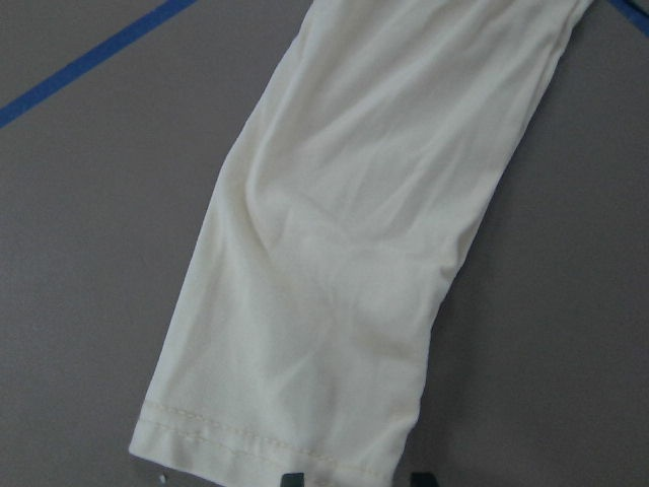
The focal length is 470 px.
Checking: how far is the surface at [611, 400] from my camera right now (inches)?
6.4 inches
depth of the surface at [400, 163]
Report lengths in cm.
18.7 centimeters
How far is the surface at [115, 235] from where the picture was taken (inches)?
7.9 inches
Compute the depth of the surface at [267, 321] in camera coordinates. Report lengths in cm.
17.8 centimeters
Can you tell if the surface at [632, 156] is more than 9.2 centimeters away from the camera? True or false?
True
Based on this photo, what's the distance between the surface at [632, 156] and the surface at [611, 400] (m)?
0.093 meters
